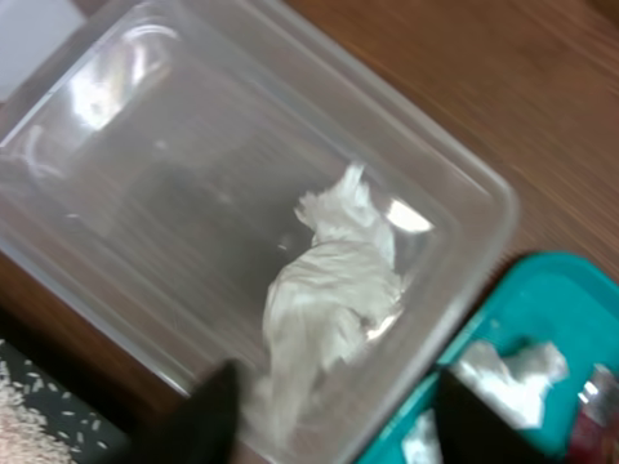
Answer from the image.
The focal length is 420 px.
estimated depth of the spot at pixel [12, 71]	11.3 in.
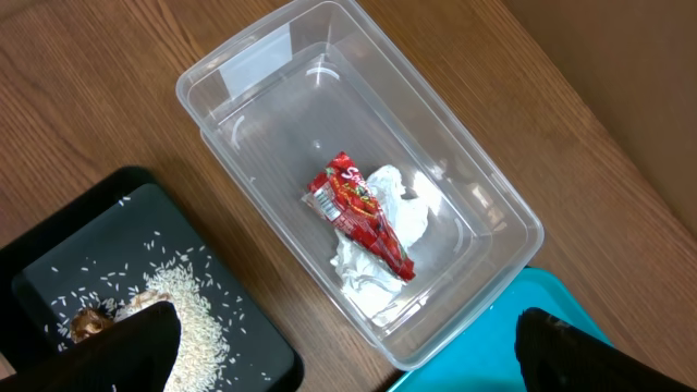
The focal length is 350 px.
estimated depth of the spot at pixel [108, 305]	13.8 in.
